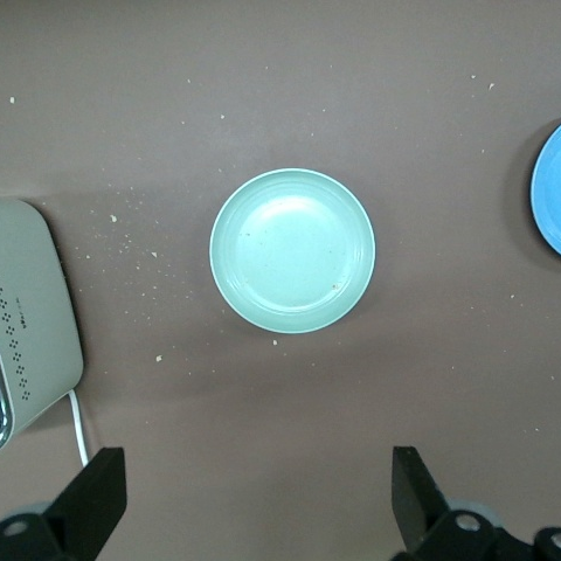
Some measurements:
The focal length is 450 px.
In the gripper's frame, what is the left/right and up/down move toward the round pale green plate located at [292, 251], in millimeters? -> right: 14 millimeters, up: 68 millimeters
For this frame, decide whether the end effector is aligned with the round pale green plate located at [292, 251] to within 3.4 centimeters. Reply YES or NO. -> NO
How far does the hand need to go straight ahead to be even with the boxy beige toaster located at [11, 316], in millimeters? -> 265 millimeters
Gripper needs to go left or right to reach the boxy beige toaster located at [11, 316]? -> left
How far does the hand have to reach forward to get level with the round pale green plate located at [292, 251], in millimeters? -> 402 millimeters
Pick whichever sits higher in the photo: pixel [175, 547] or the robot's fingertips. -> the robot's fingertips
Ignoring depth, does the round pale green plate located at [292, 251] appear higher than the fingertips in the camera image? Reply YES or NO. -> YES
